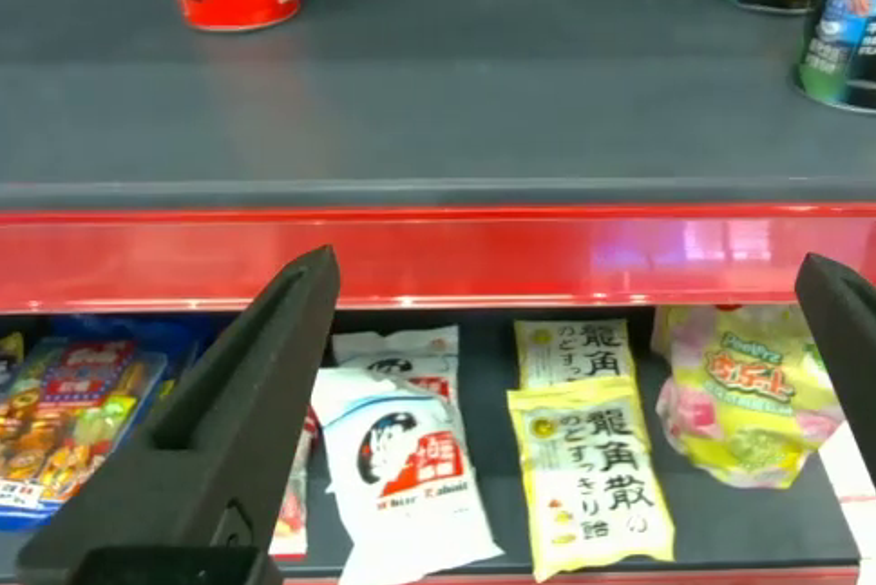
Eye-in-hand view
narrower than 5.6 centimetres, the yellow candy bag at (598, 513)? No.
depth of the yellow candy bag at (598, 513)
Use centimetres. 50.9 centimetres.
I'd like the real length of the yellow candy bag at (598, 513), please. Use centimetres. 17.2 centimetres.
